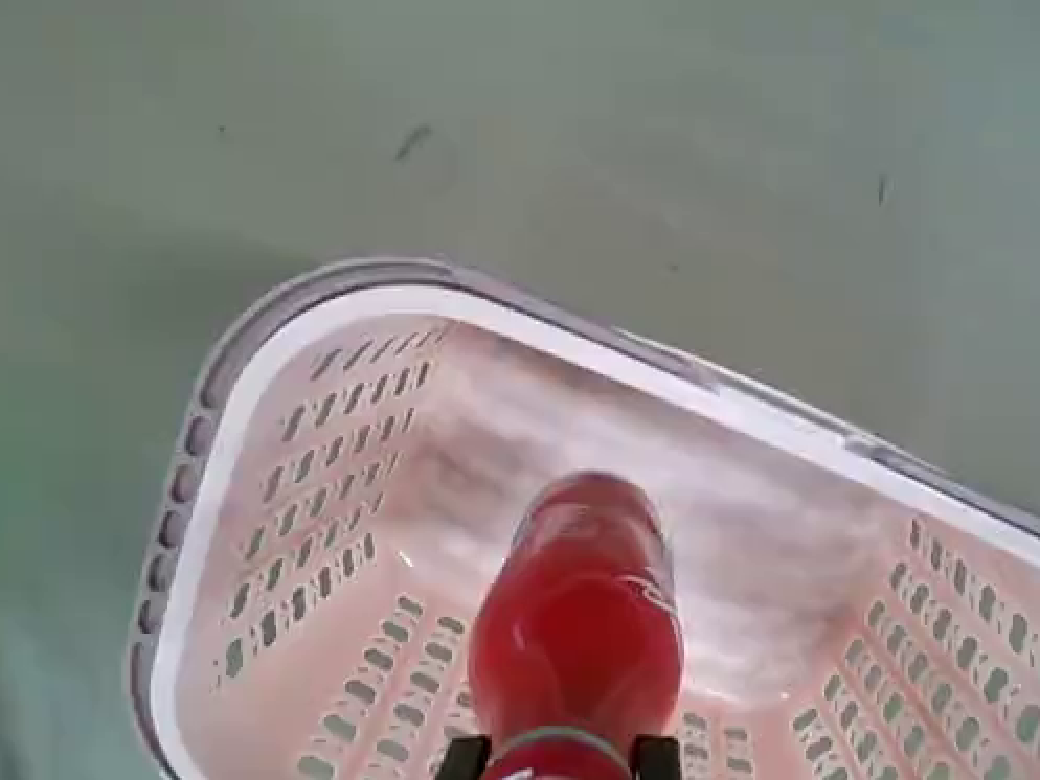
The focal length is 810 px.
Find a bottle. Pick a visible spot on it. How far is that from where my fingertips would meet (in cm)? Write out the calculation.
Where the fingertips would meet: at (569, 770), depth ≈ 15.6 cm
Bottle: at (578, 630), depth ≈ 17.0 cm
Ahead = object depth - fingertip depth = 17.0 - 15.6 = 1.4 cm
Right of the fingertips ≈ 0.1 cm
Down from the fingertips ≈ -2.4 cm
Distance = √(ahead² + right² + down²) = √(1.4² + 0.1² + (-2.4)²) = 2.8 cm
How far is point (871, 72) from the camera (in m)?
0.333
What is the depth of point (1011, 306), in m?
0.364
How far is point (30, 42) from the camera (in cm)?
34.5
